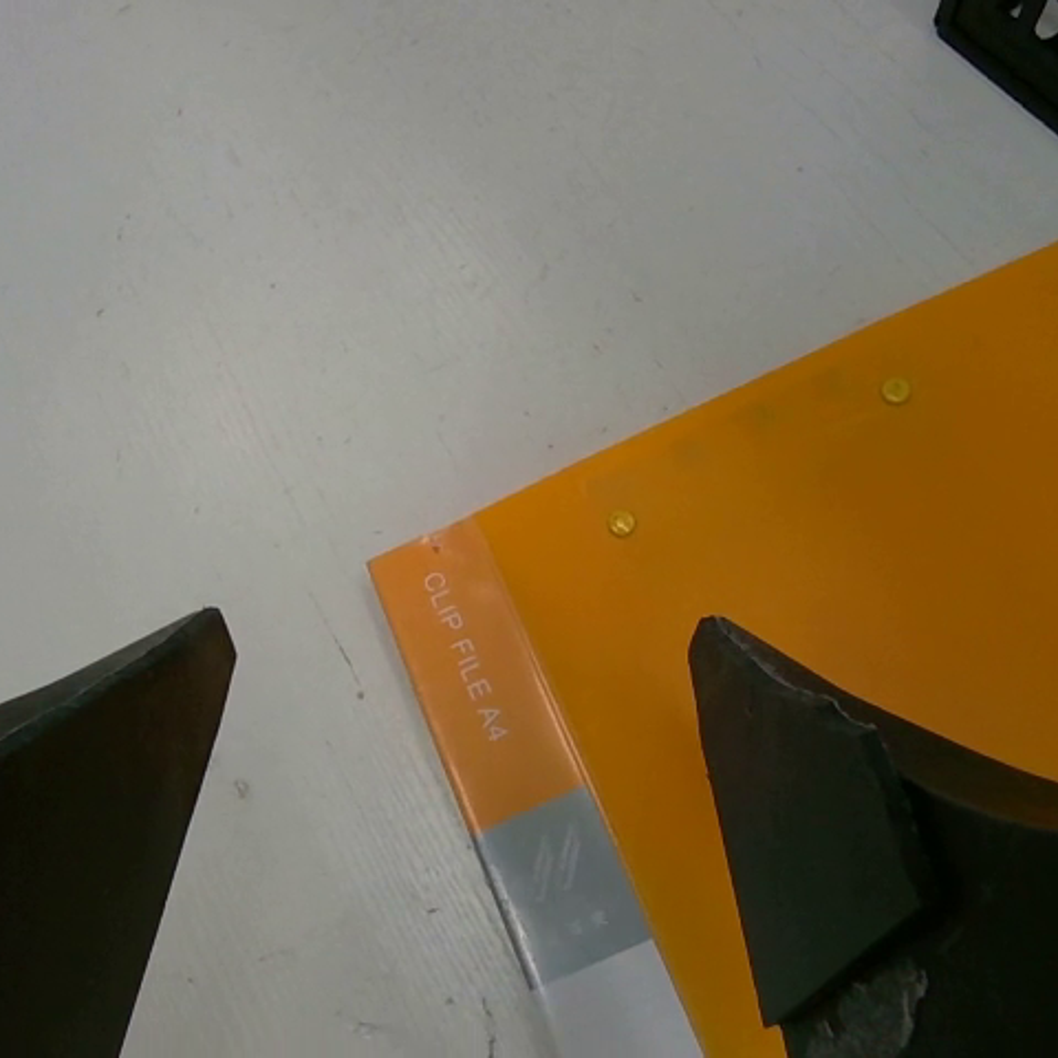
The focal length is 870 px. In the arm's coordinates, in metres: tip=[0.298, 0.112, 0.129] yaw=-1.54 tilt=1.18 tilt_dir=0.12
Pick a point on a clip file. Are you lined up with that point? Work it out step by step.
Clip file: pixel (893, 530)
Where the gripper would land if it went straight down: (541, 698)
Error right in the image ≈ 0.098 m
Error up in the image ≈ 0.045 m
Image right, in the arm's axes = (cos(yaw), sin(yaw)) = (cos(-1.54), sin(-1.54)) = (0.031, -1.000)
Image up, in the arm's axes = (-sin(yaw), cos(yaw)) = (1.000, 0.031)
Move = error right × image right + error up × image up = 0.098 × (0.031, -1.000) + 0.045 × (1.000, 0.031) = (0.048, -0.097) m
New position = tip + move = (0.298, 0.112) + (0.048, -0.097) = (0.346, 0.015) m
Distance to move = √(0.048² + (-0.097)²) = 0.108 m
Lined up (within 0.02 m)? 0.108 ≥ 0.02, so no
